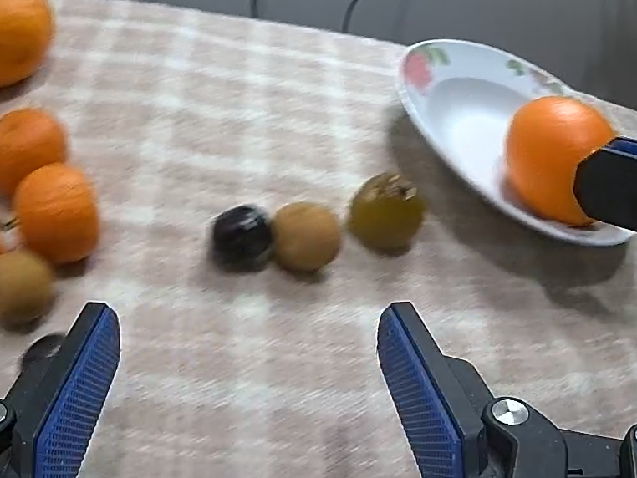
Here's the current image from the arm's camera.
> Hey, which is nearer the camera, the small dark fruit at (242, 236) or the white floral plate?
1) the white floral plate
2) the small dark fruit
2
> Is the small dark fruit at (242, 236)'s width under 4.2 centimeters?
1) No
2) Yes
2
